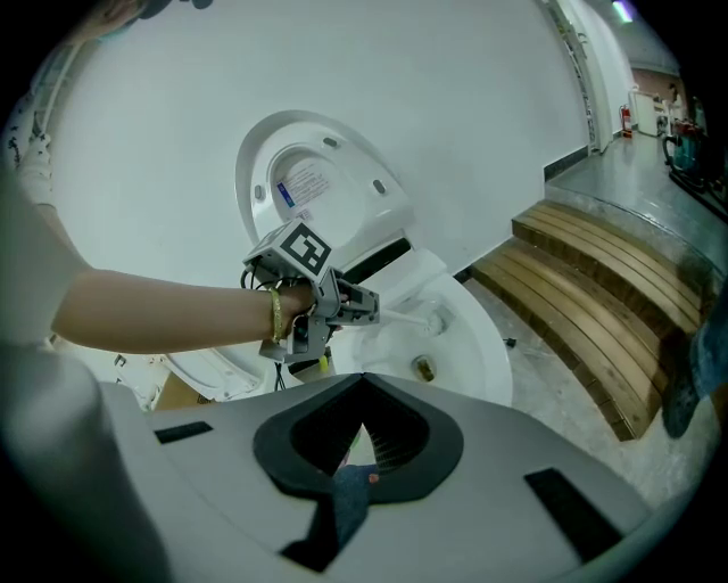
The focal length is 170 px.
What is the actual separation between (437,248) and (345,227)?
483 millimetres

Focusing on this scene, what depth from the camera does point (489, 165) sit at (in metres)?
0.56

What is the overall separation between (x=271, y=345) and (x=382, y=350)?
1.392 ft

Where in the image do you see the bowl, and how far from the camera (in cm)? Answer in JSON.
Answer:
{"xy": [479, 341], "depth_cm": 29.8}

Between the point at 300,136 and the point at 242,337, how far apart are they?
0.52 meters

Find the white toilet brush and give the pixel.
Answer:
[406, 319]

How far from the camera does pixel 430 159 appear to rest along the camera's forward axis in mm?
532

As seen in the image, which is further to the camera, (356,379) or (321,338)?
(321,338)

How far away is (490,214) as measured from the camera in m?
0.69

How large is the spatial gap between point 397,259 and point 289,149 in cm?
42.9

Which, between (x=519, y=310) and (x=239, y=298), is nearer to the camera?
(x=239, y=298)

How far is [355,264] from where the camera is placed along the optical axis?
478mm

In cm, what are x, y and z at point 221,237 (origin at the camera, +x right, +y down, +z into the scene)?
(-54.1, -20.3, 53.1)

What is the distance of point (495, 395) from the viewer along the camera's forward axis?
0.722ft

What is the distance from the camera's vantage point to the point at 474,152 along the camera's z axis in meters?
0.52

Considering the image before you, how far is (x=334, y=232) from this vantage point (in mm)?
484

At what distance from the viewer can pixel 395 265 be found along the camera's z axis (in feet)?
1.53

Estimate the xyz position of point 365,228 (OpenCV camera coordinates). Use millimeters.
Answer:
(7, -156, 415)
